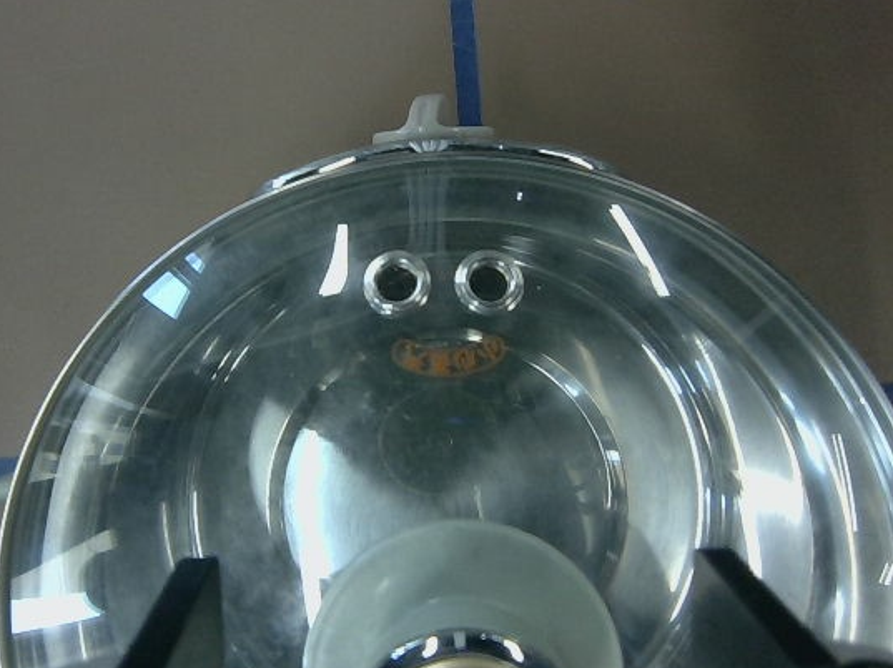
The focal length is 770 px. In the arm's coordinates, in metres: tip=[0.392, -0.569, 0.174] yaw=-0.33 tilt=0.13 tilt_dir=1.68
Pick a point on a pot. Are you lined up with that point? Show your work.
Pot: at (461, 383)
Where the gripper would land: (450, 557)
Error right in the picture ≈ 0.005 m
Error up in the picture ≈ 0.027 m
Picture right, in the arm's axes = (cos(yaw), sin(yaw)) = (cos(-0.33), sin(-0.33)) = (0.946, -0.324)
Picture up, in the arm's axes = (-sin(yaw), cos(yaw)) = (0.324, 0.946)
Move = error right × picture right + error up × picture up = 0.005 × (0.946, -0.324) + 0.027 × (0.324, 0.946) = (0.013, 0.024) m
Goal = tip + move = (0.392, -0.569) + (0.013, 0.024) = (0.405, -0.545) m
Length of the move = √(0.013² + 0.024²) = 0.027 m
Lined up (within 0.02 m)? 0.027 ≥ 0.02, so no
